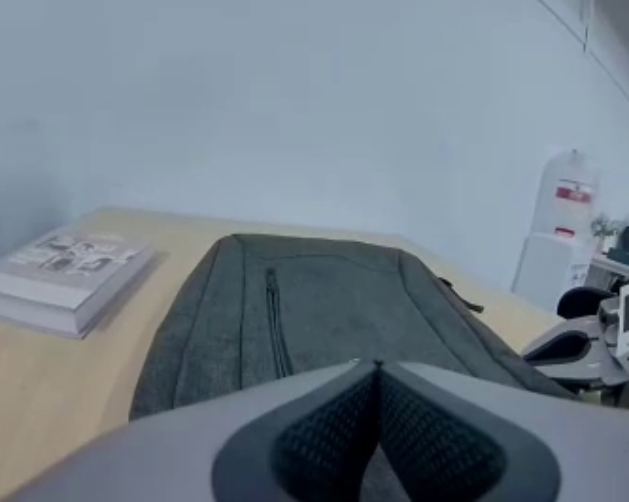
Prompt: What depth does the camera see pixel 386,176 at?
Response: About 97 cm from the camera.

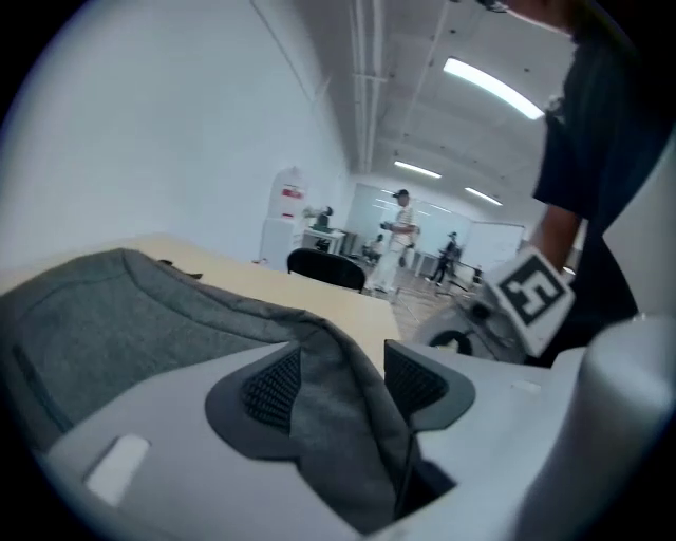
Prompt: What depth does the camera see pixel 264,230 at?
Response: About 129 cm from the camera.

